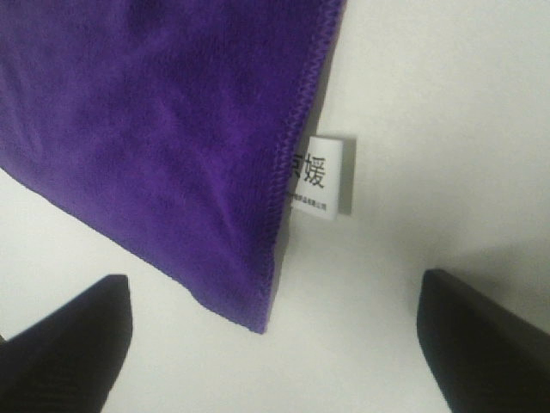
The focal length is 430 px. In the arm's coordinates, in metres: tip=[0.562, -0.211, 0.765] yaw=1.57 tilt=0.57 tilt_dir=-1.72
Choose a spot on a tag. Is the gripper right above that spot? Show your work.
Tag: pixel (315, 163)
Where the gripper would land: (316, 268)
Offset right in the image ≈ -0.001 m
Offset up in the image ≈ 0.035 m
Image right, in the arm's axes = (cos(yaw), sin(yaw)) = (cos(1.57), sin(1.57)) = (0.001, 1.000)
Image up, in the arm's axes = (-sin(yaw), cos(yaw)) = (-1.000, 0.001)
Move = offset right × image right + offset up × image up = -0.001 × (0.001, 1.000) + 0.035 × (-1.000, 0.001) = (-0.035, -0.001) m
New position = tip + move = (0.562, -0.211) + (-0.035, -0.001) = (0.527, -0.212) m
Distance to move = √((-0.035)² + (-0.001)²) = 0.035 m
Lined up (within 0.02 m)? 0.035 ≥ 0.02, so no
